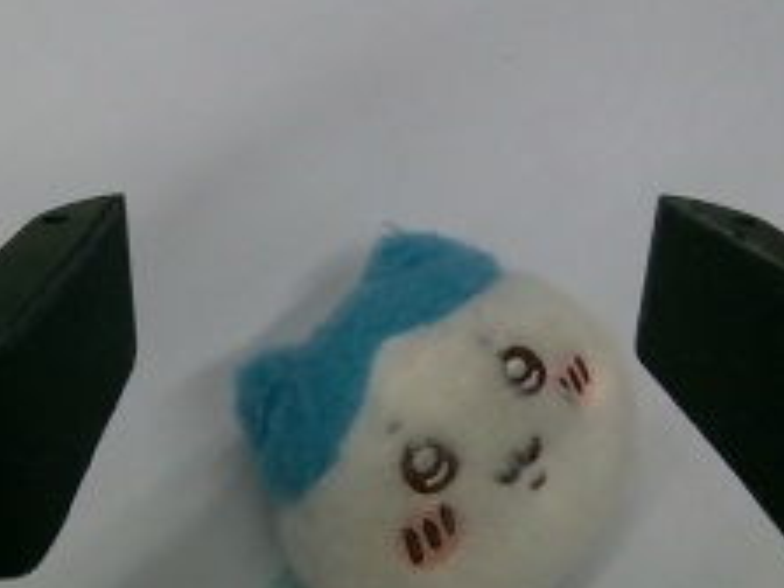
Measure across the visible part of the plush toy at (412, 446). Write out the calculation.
Actual size ≈ 5.7 cm
Opposite edges: (253, 446), (624, 446)
Apparent size = 624 − 253 = 371 px
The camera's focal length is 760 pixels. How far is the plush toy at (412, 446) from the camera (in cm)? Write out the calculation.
Depth = focal length × actual size / apparent size = 760 × 5.7 / 371 = 11.7 cm
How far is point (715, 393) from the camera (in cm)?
9.2
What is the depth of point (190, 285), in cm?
15.0
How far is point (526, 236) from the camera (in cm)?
16.4
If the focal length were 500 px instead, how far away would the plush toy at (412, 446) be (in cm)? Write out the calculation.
Depth = focal length × actual size / apparent size = 500 × 5.7 / 371 = 7.7 cm
